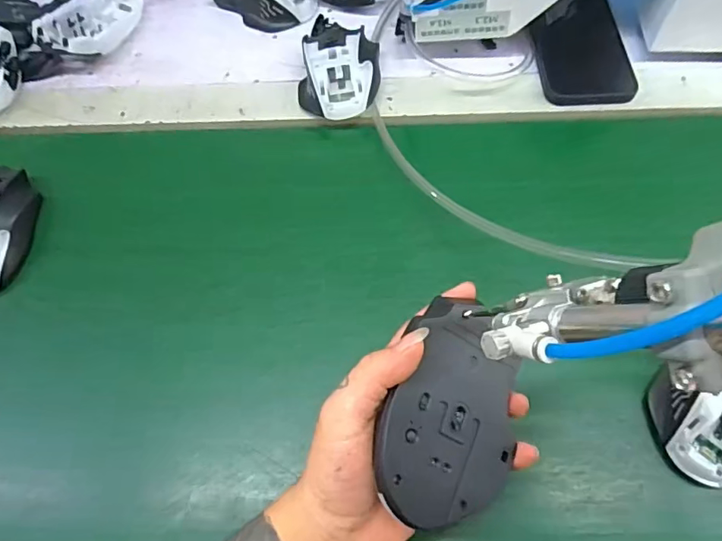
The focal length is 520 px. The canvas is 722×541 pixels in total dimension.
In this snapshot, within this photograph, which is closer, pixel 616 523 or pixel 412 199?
pixel 616 523

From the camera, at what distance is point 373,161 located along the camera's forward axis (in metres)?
0.465

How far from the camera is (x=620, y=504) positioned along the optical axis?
0.334m

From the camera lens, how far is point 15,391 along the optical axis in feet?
1.228

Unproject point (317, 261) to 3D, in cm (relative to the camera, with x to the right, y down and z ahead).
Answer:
(-3.5, -0.8, 41.9)

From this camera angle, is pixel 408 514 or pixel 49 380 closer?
pixel 408 514

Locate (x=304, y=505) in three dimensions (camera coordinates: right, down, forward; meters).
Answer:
(-0.029, 0.119, 0.265)

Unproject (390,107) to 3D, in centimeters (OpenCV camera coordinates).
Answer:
(2.7, -15.0, 47.4)

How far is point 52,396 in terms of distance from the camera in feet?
1.241

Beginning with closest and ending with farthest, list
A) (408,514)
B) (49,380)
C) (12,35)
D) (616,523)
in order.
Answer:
(408,514), (616,523), (49,380), (12,35)

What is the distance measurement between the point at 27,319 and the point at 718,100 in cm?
61.8

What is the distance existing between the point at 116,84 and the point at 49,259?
19.3 centimetres

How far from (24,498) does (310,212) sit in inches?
11.44

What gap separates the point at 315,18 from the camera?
0.531 metres

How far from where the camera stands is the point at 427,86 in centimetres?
48.3

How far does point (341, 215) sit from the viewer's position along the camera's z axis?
17.30 inches

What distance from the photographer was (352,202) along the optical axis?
446 mm

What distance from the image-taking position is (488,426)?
0.895 feet

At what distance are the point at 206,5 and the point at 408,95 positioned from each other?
255 mm

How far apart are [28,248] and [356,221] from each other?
27.4cm

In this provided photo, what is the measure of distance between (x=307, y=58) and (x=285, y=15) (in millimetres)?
101

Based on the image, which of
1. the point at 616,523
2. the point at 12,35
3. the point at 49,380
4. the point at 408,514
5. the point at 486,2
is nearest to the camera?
the point at 408,514

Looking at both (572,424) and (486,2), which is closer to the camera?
(572,424)
